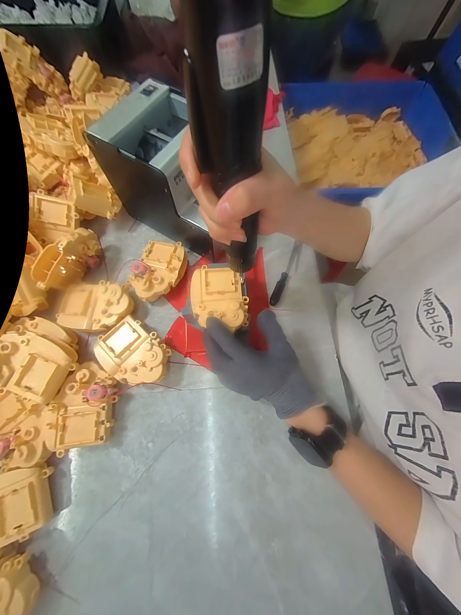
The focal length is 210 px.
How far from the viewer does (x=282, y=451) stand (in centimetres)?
27.7

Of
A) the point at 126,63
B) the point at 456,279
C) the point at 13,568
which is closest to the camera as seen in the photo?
the point at 456,279

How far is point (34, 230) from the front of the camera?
0.331 metres

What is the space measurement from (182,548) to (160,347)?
23.0 centimetres

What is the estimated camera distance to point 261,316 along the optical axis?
26.4 cm

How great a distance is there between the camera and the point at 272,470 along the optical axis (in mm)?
269

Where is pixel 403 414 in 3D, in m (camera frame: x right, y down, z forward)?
(0.192, 0.118, 0.238)

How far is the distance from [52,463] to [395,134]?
1056mm

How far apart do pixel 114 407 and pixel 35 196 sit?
33.2 cm

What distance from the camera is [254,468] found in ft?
0.883

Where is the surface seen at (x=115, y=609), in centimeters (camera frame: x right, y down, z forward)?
(-12.2, 32.0, 22.8)

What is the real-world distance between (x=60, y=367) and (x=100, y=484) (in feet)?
0.501

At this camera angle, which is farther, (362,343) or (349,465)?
(362,343)

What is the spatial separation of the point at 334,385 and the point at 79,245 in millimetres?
415

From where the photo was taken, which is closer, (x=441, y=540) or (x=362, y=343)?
(x=441, y=540)

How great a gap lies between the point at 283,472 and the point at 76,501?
0.836ft

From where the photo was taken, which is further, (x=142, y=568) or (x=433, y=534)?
(x=142, y=568)

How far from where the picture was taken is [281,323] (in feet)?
1.082

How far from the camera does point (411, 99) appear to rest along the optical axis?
615 mm

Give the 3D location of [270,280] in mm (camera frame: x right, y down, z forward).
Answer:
(67, -44, 355)

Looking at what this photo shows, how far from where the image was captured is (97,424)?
0.859ft

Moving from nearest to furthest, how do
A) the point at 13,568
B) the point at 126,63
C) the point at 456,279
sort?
the point at 456,279
the point at 13,568
the point at 126,63

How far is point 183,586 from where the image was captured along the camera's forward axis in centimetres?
23.4
